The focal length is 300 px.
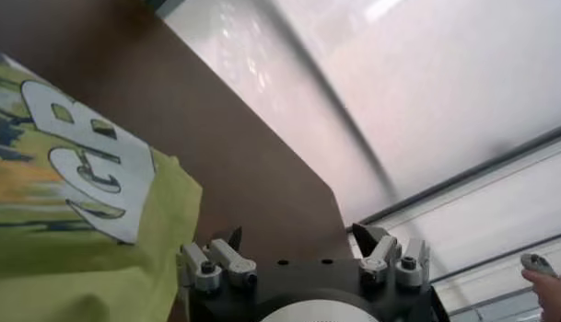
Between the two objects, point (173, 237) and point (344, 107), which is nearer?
point (173, 237)

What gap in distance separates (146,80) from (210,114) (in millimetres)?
117

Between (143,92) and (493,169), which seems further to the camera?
(493,169)

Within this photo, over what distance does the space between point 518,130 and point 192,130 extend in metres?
1.178

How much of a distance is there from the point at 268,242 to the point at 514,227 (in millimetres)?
1689

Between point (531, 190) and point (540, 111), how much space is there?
0.496 metres

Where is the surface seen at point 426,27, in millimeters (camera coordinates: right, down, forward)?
(377, -344, 764)

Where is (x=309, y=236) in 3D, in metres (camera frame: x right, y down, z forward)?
(0.055, 0.146, 0.582)

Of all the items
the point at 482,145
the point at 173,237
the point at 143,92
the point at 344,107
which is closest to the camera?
the point at 173,237

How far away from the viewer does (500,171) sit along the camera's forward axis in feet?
3.985

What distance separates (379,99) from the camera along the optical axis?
3.003 ft

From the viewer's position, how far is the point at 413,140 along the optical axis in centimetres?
105.5

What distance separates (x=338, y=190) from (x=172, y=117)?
916 mm

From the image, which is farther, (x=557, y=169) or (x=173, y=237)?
(x=557, y=169)

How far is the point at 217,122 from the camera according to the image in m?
0.494

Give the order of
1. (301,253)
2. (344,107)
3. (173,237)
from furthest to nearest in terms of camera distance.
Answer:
(344,107) → (301,253) → (173,237)

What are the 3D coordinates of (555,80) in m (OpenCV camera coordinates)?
(0.860, -0.252, 0.919)

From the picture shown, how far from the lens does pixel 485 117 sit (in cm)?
100.8

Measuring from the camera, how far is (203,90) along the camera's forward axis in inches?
19.71

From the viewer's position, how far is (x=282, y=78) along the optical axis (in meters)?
0.834

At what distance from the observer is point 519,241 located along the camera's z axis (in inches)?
66.15

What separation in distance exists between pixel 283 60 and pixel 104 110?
559 mm

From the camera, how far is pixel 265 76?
0.826m
